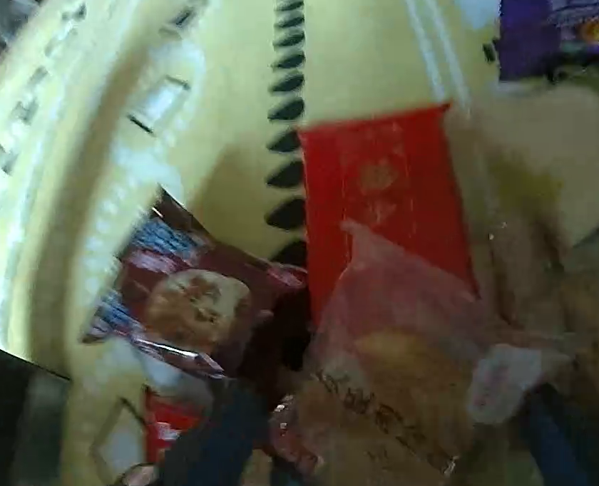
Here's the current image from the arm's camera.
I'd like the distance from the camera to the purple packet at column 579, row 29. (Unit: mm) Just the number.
133
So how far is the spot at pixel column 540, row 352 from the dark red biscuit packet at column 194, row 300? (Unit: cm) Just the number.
10.6
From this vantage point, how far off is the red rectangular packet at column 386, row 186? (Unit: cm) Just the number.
15.0
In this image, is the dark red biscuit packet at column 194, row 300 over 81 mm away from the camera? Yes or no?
Yes.
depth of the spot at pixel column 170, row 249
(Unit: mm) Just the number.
150
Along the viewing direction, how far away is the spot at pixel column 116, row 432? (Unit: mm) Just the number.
173
